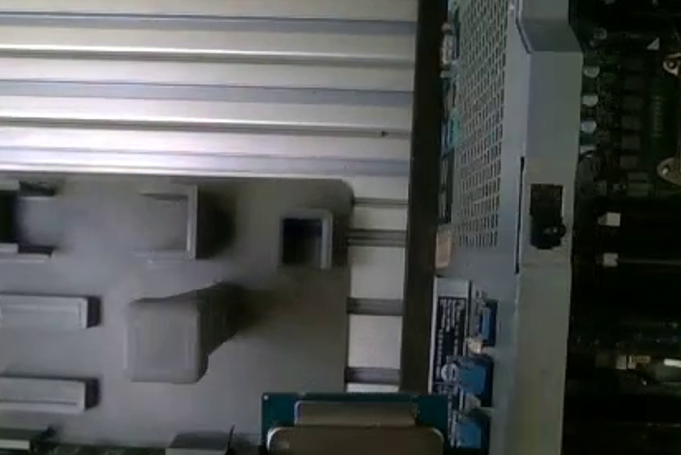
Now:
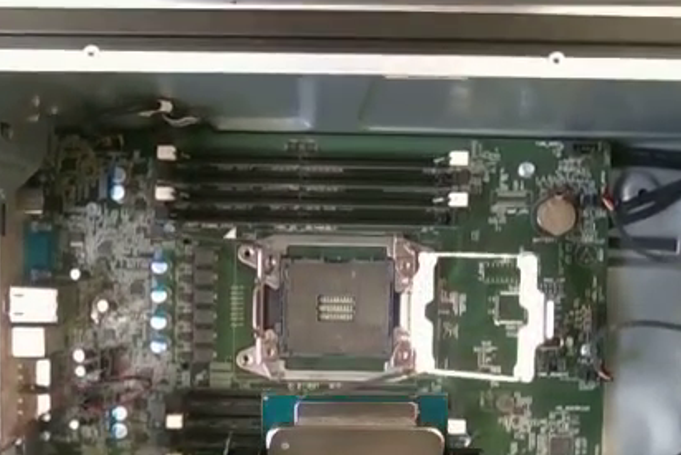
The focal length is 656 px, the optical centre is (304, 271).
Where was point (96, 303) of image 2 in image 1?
hidden
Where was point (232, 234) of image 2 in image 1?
[655, 45]
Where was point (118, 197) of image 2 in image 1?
hidden
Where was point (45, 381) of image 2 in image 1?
hidden
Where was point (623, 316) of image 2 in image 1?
out of view
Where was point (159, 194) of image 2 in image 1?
out of view
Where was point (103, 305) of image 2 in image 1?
hidden
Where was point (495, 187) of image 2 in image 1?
out of view
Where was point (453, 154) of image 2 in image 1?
out of view
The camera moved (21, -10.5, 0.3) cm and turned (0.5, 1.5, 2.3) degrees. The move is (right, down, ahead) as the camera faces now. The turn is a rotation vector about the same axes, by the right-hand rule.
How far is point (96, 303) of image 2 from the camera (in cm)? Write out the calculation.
In image 1: hidden, so can't triangulate
Estimated depth ≈ 33.9 cm
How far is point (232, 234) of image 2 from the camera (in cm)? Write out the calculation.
In image 1: (655, 45)
Lens distortion: small
Corrected for the turn = (655, 45) rotated by (-0.5, -1.5, -2.3) degrees = (623, 41)
Parallax in x = 623 - 232 = 391 px
Pixels from centre = 623 - 304 = 319 px
Depth = (focal length × move right - pixels from centre × move ahead) / parallax = (656 × 21 - 319 × 0.3) / 391 = (13776 - 95.7) / 391 = 13680.3 / 391 = 35.0 cm
